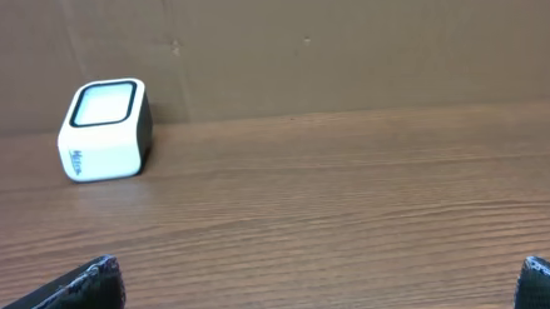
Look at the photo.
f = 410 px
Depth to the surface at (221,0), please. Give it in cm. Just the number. 56.4
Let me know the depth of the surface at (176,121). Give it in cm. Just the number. 65.9
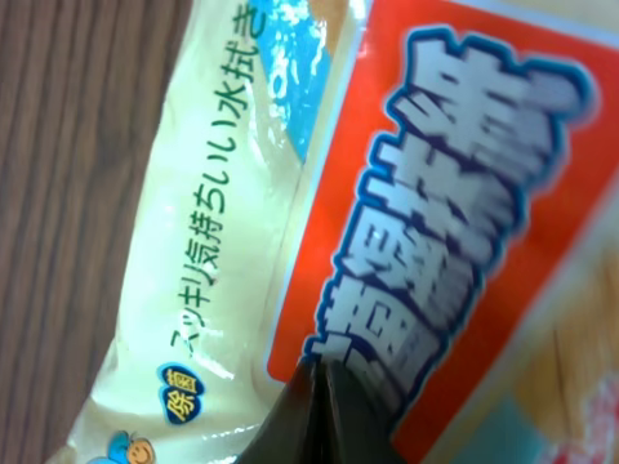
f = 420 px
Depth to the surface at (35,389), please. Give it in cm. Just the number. 13.5
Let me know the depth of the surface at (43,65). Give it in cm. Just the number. 12.8
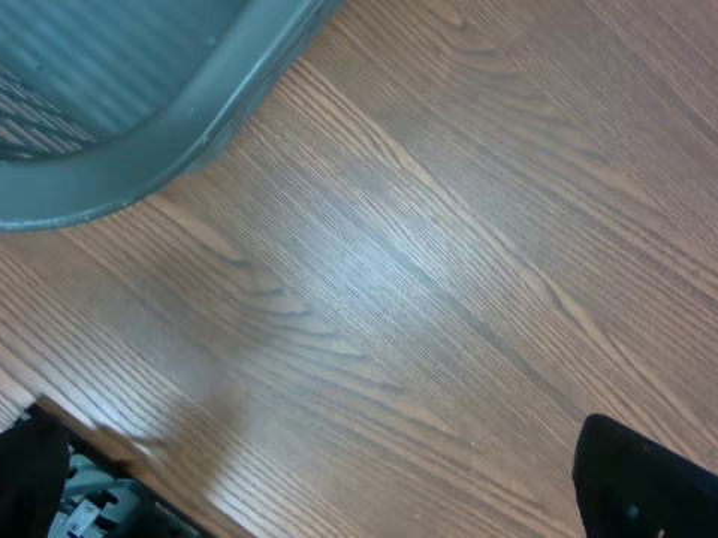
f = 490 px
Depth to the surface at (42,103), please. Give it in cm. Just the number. 35.6
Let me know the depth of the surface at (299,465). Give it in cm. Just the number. 42.5
